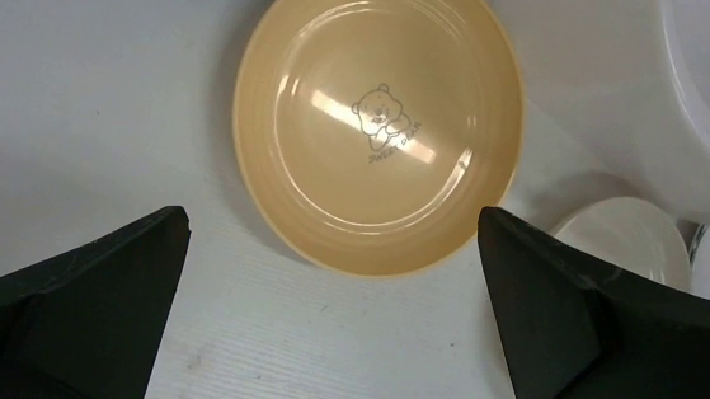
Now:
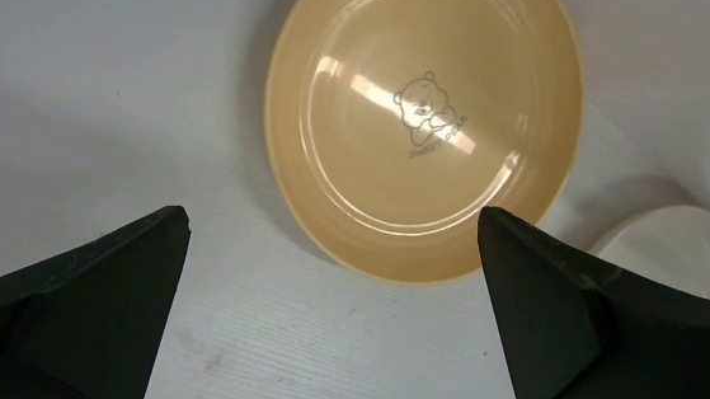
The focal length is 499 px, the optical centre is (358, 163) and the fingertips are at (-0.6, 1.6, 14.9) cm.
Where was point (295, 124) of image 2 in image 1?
[263, 137]
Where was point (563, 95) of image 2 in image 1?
[506, 99]
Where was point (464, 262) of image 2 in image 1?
[424, 256]
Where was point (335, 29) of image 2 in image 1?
[295, 49]
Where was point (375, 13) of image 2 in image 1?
[330, 33]
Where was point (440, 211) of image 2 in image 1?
[401, 210]
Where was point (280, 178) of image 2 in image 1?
[250, 186]
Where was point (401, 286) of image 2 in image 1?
[370, 281]
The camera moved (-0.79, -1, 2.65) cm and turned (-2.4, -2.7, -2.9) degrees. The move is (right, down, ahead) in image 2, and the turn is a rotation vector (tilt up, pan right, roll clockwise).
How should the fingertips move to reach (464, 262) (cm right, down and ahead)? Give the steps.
Match in image 1: (424, 256)
Lens distortion: small
Corrected for the turn = (424, 256) rotated by (2.4, 2.7, 2.9) degrees = (443, 239)
Disparity in y = 239 - 262 = -23 px
Pixels from centre = 239 - 163 = 76 px
Depth = (focal length * move down - pixels from centre * move ahead) / disparity = (499 * (-1) - 76 * 2.65) / (-23) = (-499 - 201.4) / (-23) = -700.4 / (-23) = 30.5 cm
Right of the camera = (x - centre x) * depth / focal length = (464 - 358) * 30.5 / 499 = 6.5 cm
Down from the camera = (y - centre y) * depth / focal length = (262 - 163) * 30.5 / 499 = 6.1 cm
Offset = (right, down, depth) - fingertips = (6.5, 6.1, 30.5) - (-0.6, 1.6, 14.9) = (7.1, 4.5, 15.6) cm
Between the fingers? no
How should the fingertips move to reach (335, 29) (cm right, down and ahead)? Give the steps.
Match in image 1: (295, 49)
Lens distortion: small, but the shift is too small to rely on once the turn is undone
Depth by eye ~ 26.4 cm
Right of the camera = (x - centre x) * depth / focal length = (335 - 358) * 26.4 / 499 = -1.2 cm
Down from the camera = (y - centre y) * depth / focal length = (29 - 163) * 26.4 / 499 = -7.1 cm
Offset = (right, down, depth) - fingertips = (-1.2, -7.1, 26.4) - (-0.6, 1.6, 14.9) = (-0.6, -8.7, 11.5) cm
Between the fingers? no
